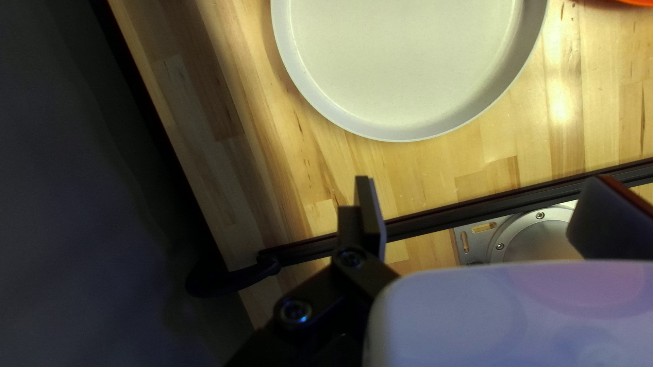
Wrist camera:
Need depth of point 284,207 from the camera. (in mm) Digits only.
425
Find the depth of point 121,206. (in mm) Digits only.
421
Which of these two is further from the camera: point 2,313, point 534,151?
point 534,151
Is point 328,41 or is point 155,281 the farther one from the camera?
point 155,281
From the camera, how far is point 163,311 (mm)? Digits only.
428
